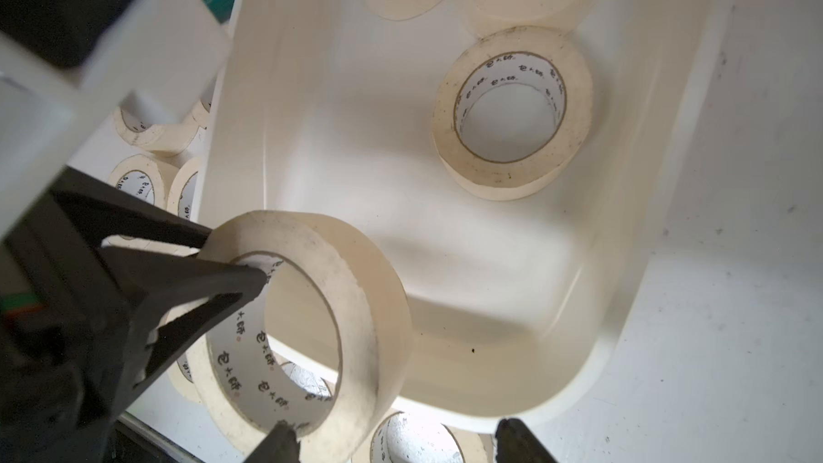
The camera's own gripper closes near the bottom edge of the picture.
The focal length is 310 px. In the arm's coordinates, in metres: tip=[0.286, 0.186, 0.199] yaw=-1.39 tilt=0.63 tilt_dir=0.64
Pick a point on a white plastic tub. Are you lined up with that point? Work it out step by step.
White plastic tub: pixel (520, 274)
Spot straight below the gripper: (454, 351)
Gap right in the picture ≈ 0.055 m
Gap up in the picture ≈ 0.062 m
Picture right, in the arm's axes = (cos(yaw), sin(yaw)) = (cos(-1.39), sin(-1.39)) = (0.180, -0.984)
Picture up, in the arm's axes = (-sin(yaw), cos(yaw)) = (0.984, 0.180)
Move = gap right * picture right + gap up * picture up = 0.055 * (0.180, -0.984) + 0.062 * (0.984, 0.180) = (0.071, -0.043) m
Goal = tip + move = (0.286, 0.186) + (0.071, -0.043) = (0.357, 0.143) m
Distance to move = sqrt(0.071^2 + (-0.043)^2) = 0.083 m
Lined up (within 0.02 m)? 0.083 >= 0.02, so no
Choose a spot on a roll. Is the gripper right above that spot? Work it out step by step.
Roll: pixel (526, 55)
Spot straight below the gripper: (454, 351)
Gap right in the picture ≈ 0.061 m
Gap up in the picture ≈ 0.216 m
Picture right, in the arm's axes = (cos(yaw), sin(yaw)) = (cos(-1.39), sin(-1.39)) = (0.180, -0.984)
Picture up, in the arm's axes = (-sin(yaw), cos(yaw)) = (0.984, 0.180)
Move = gap right * picture right + gap up * picture up = 0.061 * (0.180, -0.984) + 0.216 * (0.984, 0.180) = (0.224, -0.021) m
Goal = tip + move = (0.286, 0.186) + (0.224, -0.021) = (0.510, 0.165) m
Distance to move = sqrt(0.224^2 + (-0.021)^2) = 0.225 m
Lined up (within 0.02 m)? 0.225 >= 0.02, so no
